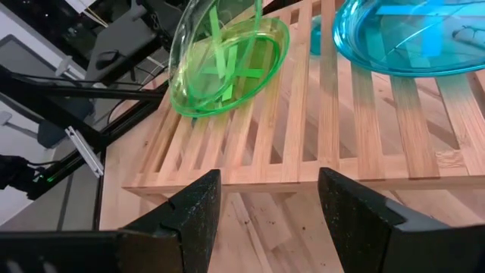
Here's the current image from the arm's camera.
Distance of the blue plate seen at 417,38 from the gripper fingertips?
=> about 18.0 cm
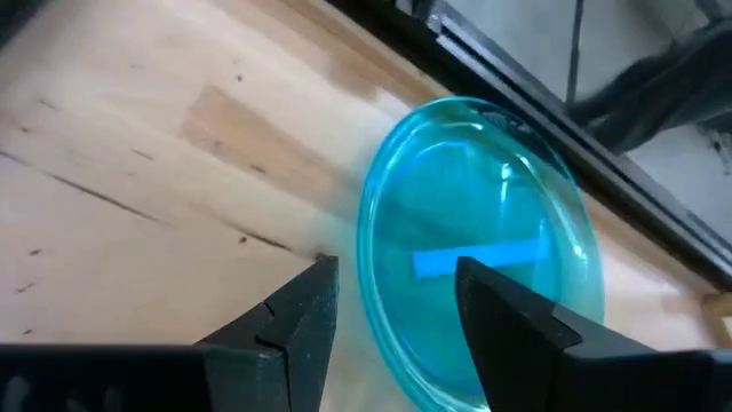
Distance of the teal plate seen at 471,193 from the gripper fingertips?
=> about 9.5 cm
